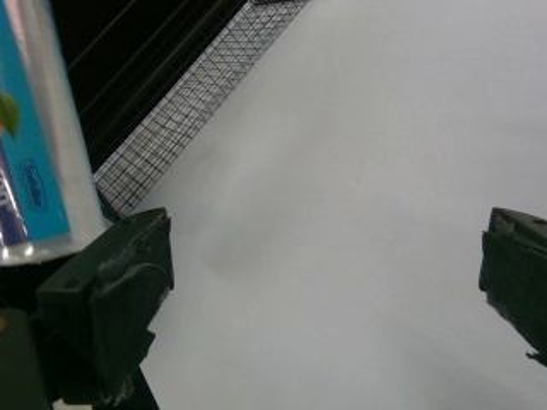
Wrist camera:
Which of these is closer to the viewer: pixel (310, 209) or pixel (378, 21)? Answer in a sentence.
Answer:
Between pixel (310, 209) and pixel (378, 21), the one more in the foreground is pixel (310, 209).
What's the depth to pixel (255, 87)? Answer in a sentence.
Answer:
Relative to the camera, pixel (255, 87) sits at a depth of 41.4 cm.
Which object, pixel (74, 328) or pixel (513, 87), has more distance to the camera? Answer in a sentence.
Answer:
Between pixel (74, 328) and pixel (513, 87), the object deeper in the scene is pixel (513, 87).
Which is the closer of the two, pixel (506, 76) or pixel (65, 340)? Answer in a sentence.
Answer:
Between pixel (506, 76) and pixel (65, 340), the one closer to the camera is pixel (65, 340).
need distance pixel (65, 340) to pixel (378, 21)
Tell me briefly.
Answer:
Straight-line distance, pixel (65, 340) to pixel (378, 21): 37.3 cm.
